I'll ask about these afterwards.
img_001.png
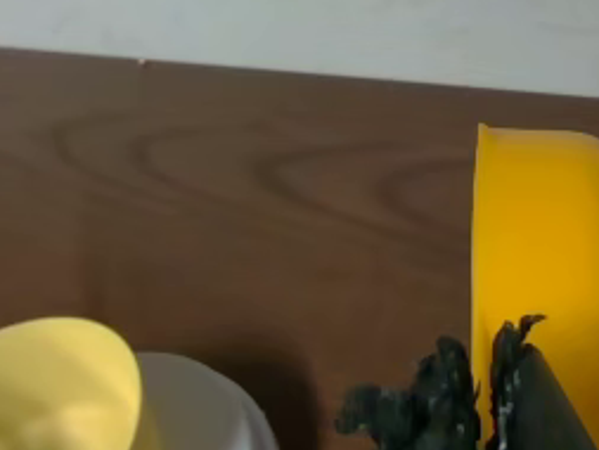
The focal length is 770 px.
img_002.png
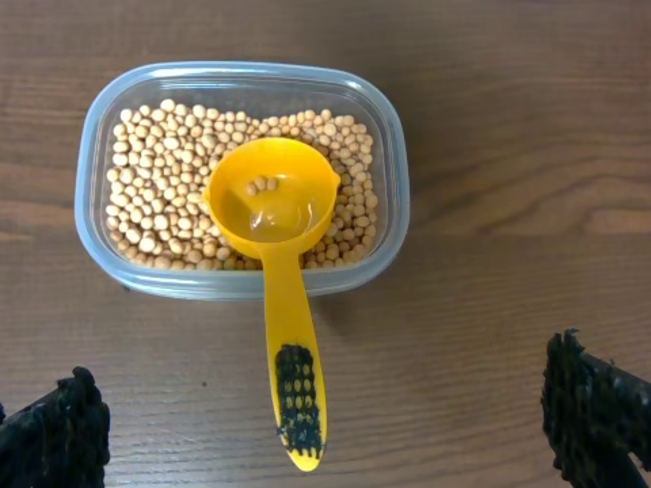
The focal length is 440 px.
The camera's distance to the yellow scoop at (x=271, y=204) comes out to 24.3 cm.
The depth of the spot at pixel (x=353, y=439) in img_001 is 35.3 cm.
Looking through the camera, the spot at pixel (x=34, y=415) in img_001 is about 35.7 cm away.
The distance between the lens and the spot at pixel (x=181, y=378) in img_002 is 25.3 cm.
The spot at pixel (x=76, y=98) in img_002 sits 28.5 cm from the camera.
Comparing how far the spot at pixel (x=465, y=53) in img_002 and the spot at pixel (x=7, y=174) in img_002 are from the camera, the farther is the spot at pixel (x=465, y=53) in img_002.
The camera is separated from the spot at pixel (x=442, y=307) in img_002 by 28.5 cm.
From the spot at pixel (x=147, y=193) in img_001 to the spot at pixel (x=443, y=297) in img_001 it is 23.1 cm.
